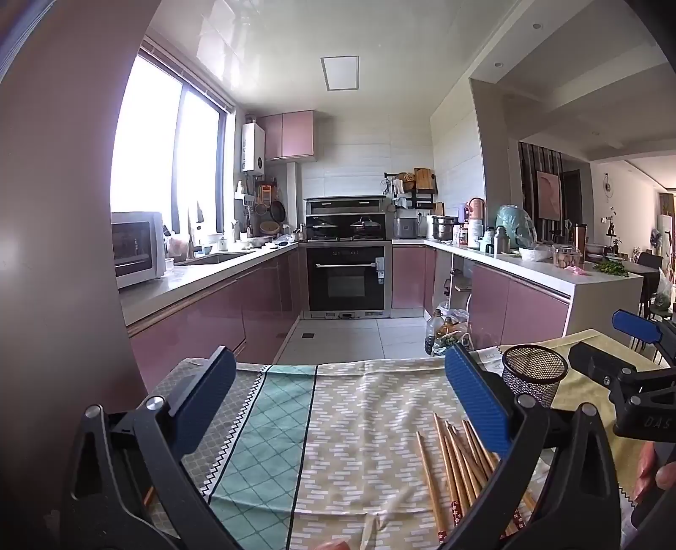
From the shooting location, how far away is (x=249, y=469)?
8.36 inches

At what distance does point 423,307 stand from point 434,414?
8.009 ft

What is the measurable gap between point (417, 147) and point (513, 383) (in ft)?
10.406

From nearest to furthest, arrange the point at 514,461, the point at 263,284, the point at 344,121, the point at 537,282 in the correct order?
the point at 514,461 < the point at 537,282 < the point at 263,284 < the point at 344,121

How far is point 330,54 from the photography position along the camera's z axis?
4.842 ft

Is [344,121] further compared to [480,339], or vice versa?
[344,121]

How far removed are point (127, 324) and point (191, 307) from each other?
0.305m

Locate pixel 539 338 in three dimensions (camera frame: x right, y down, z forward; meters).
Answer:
(0.755, 0.247, 0.747)

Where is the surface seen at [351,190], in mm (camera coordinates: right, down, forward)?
(131, -969, 2953)

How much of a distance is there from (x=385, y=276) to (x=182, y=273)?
1.955 metres

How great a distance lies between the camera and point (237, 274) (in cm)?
117.9

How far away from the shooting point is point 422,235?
9.167ft

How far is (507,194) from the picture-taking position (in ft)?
5.544

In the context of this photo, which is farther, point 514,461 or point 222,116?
point 222,116

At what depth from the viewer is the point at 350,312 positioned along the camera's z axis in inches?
104.62

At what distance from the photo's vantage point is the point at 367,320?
2599 mm

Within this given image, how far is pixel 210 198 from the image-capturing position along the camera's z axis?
2.151m

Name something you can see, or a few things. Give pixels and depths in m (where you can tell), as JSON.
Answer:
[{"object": "chopsticks", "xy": [456, 466], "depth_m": 0.203}, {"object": "patterned cloth", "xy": [338, 423], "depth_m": 0.298}, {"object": "holder", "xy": [535, 375]}]
